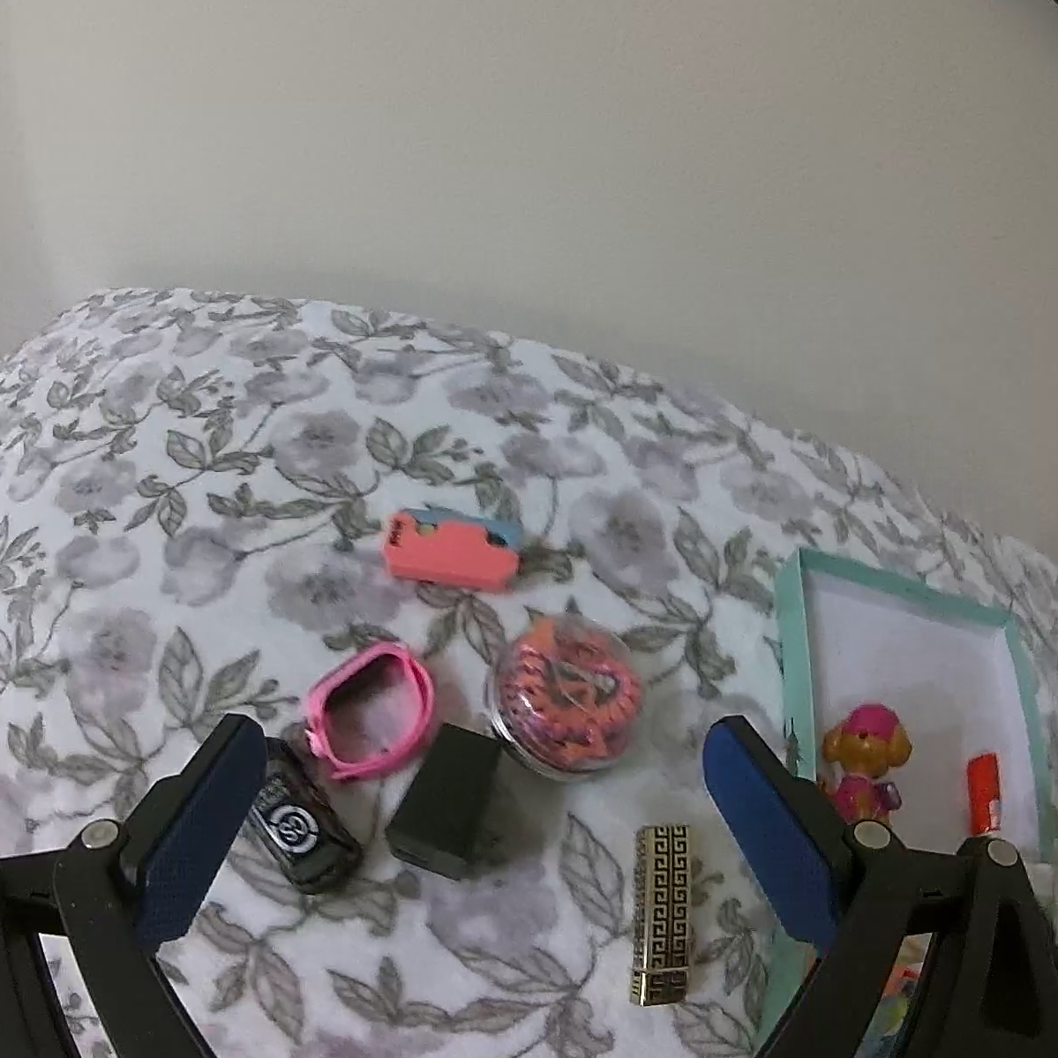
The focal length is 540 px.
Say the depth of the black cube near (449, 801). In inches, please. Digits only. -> 7.1
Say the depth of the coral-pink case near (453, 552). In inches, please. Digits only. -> 10.9
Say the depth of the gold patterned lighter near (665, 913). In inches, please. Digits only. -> 7.0
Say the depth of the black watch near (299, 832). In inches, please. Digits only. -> 7.1
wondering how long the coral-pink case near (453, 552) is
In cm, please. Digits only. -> 7.2
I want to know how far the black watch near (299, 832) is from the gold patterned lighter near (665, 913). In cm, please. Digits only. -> 14.9
